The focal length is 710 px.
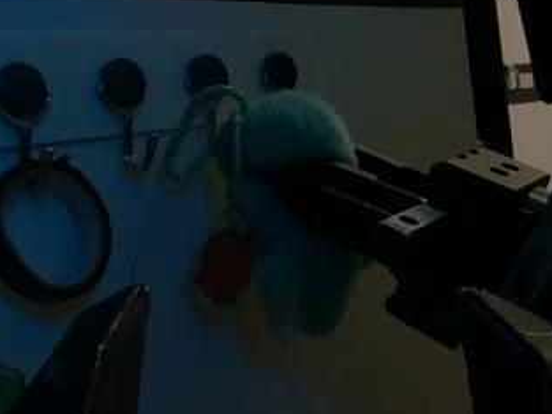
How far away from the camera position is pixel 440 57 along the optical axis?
0.450 meters

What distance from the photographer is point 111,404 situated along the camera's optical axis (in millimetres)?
85

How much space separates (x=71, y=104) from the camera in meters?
0.270

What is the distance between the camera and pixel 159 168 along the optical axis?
296 mm

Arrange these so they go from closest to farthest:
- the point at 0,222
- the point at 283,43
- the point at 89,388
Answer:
the point at 89,388 < the point at 0,222 < the point at 283,43

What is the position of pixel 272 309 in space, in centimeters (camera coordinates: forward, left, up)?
(29.7, 0.2, -4.3)

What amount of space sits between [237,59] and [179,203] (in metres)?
0.078

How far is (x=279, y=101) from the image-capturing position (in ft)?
0.956

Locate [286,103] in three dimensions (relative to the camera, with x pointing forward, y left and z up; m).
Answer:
(0.289, -0.004, 0.042)

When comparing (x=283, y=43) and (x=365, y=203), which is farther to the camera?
(x=283, y=43)

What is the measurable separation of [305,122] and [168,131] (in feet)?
0.199

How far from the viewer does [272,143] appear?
0.935 feet

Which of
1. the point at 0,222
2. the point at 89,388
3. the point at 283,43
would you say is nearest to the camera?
the point at 89,388

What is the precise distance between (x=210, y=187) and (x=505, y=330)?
0.750 feet

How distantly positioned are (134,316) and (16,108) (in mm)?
179

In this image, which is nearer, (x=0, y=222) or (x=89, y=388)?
(x=89, y=388)

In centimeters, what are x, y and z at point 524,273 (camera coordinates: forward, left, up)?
(21.4, -7.5, -2.0)

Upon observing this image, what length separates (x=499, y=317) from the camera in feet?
0.321

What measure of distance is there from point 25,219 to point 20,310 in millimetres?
33

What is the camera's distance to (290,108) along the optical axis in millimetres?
286

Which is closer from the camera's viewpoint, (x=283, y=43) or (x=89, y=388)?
(x=89, y=388)

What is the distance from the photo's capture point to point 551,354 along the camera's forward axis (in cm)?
8.5

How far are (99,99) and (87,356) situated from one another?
0.211m
